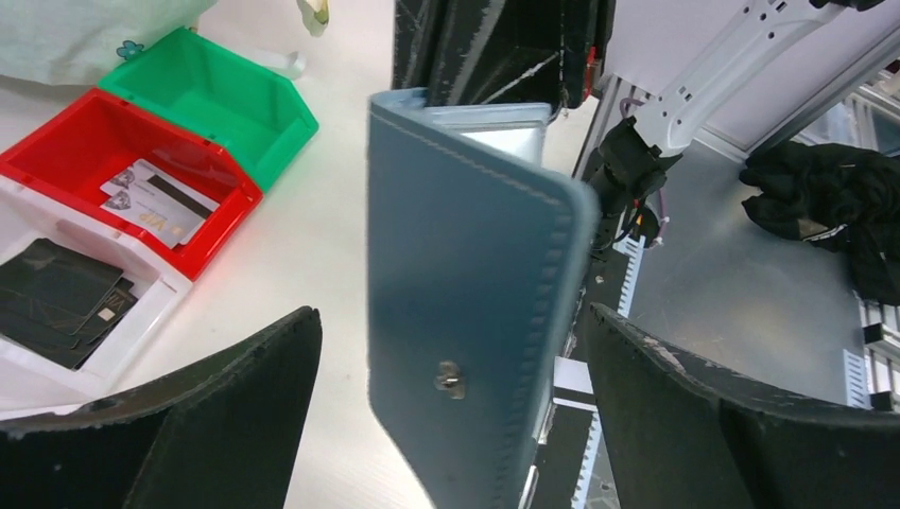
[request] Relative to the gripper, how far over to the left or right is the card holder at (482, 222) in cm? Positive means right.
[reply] 0.7
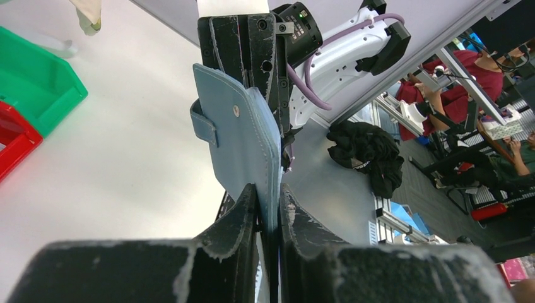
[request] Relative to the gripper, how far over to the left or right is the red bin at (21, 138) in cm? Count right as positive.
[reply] -36.4
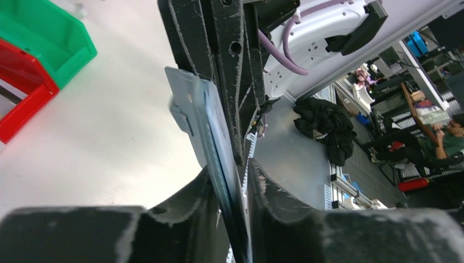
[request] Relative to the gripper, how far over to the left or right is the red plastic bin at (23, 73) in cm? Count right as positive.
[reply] -34.3
